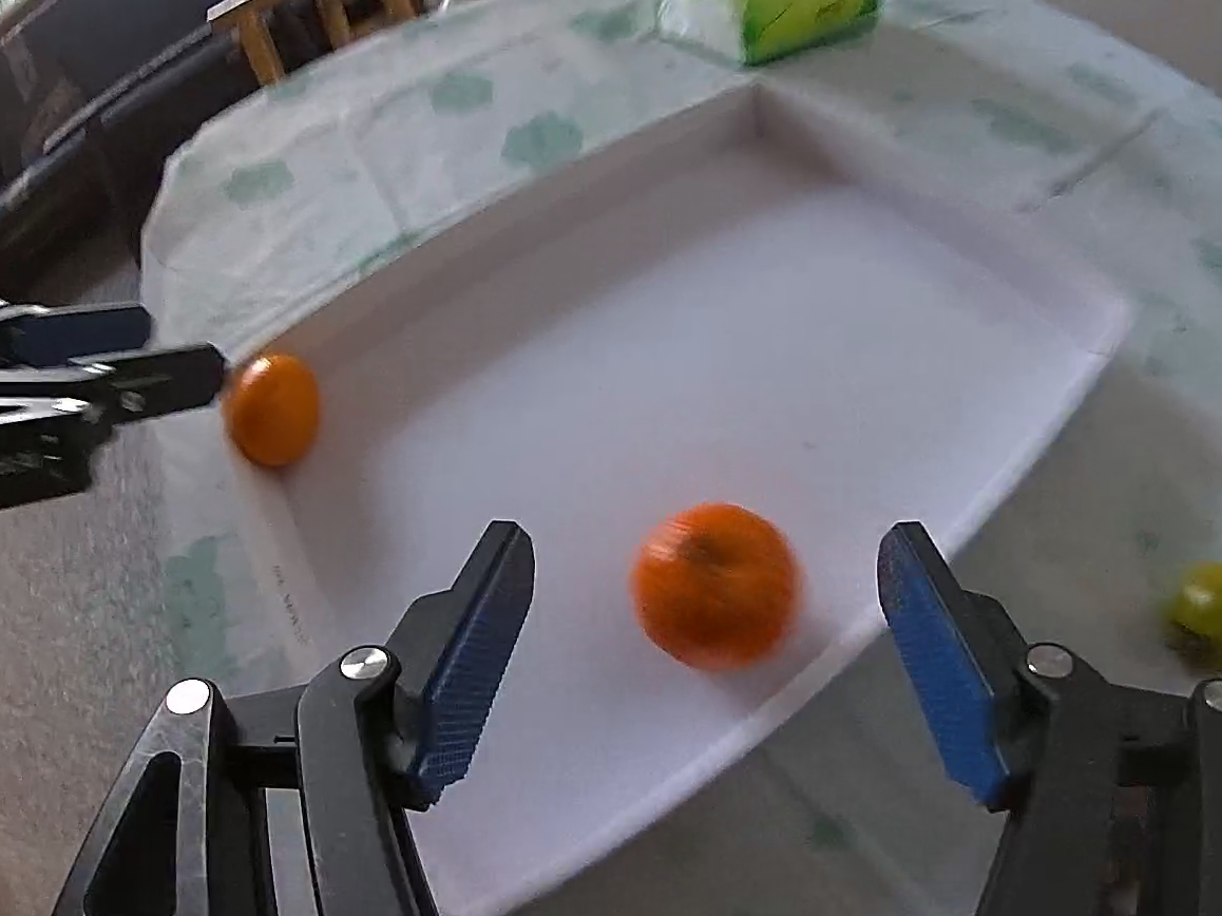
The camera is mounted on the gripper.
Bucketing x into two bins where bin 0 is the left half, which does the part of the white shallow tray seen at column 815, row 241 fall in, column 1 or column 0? column 1
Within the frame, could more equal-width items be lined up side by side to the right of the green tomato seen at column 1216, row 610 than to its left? no
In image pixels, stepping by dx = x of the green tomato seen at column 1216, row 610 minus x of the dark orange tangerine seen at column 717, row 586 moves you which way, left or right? right
